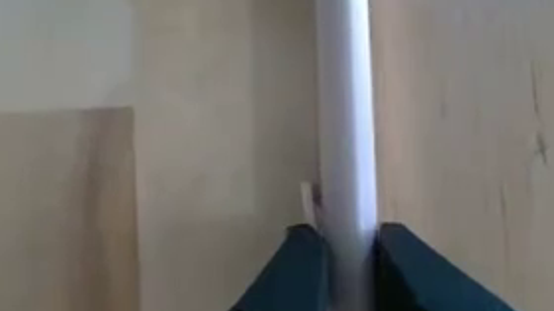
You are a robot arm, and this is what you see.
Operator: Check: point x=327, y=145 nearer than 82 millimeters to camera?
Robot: No
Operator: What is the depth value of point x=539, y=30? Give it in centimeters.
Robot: 11.1 centimeters
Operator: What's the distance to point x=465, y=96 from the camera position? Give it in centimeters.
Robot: 11.1 centimeters
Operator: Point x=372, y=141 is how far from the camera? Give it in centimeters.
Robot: 10.6 centimeters
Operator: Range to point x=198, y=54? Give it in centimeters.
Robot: 11.1 centimeters
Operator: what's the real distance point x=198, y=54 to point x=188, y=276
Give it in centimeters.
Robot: 3.8 centimeters
